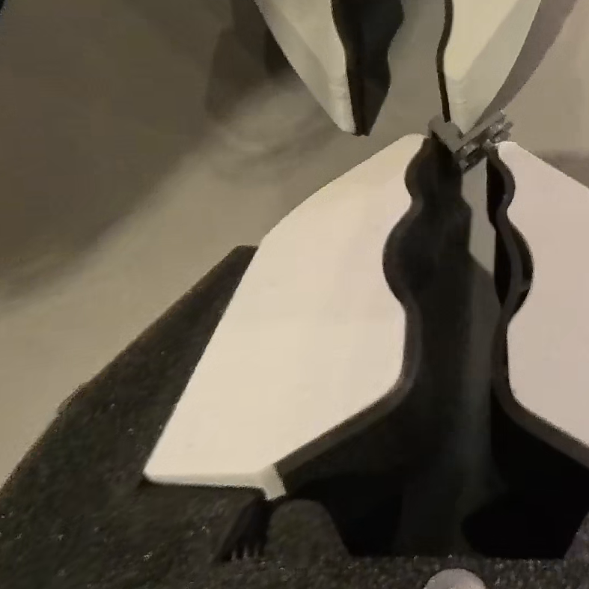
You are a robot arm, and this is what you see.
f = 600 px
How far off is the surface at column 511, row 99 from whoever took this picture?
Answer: Approximately 143 millimetres
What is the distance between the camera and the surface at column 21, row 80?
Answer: Approximately 173 millimetres
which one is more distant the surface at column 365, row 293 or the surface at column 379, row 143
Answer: The surface at column 379, row 143
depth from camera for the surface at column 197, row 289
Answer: Approximately 95 millimetres
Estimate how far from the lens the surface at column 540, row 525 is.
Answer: Approximately 130 millimetres
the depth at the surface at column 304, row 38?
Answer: Approximately 128 millimetres
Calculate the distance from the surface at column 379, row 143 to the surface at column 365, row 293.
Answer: Approximately 74 millimetres
